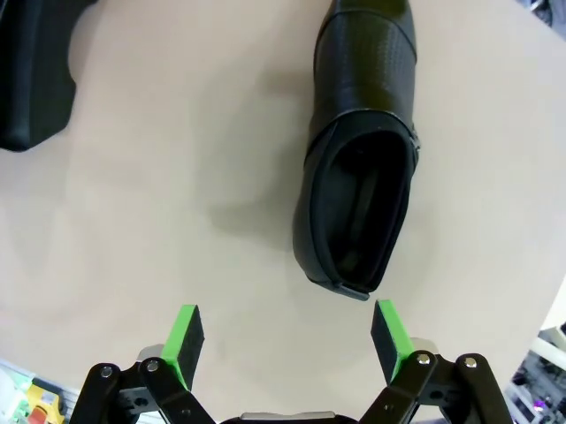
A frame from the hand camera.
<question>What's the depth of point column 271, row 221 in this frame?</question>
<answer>28.5 centimetres</answer>
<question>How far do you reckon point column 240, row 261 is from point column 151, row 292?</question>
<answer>9.7 centimetres</answer>
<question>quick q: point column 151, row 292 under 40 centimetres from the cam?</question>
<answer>Yes</answer>
